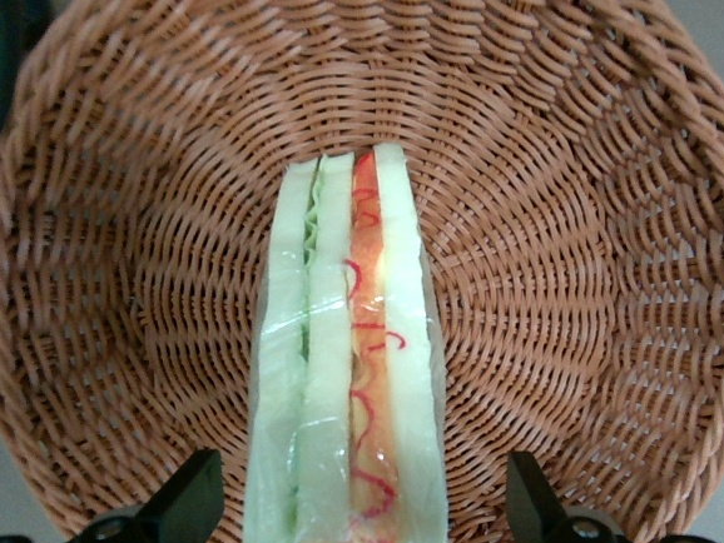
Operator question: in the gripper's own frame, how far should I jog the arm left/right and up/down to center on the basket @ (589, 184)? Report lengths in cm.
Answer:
Move the gripper 9.2 cm right and 9.6 cm up.
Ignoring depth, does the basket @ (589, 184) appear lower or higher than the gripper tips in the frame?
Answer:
The basket @ (589, 184) is higher in the frame.
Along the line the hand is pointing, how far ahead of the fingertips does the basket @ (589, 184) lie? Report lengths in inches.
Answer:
Approx. 2.4 in.
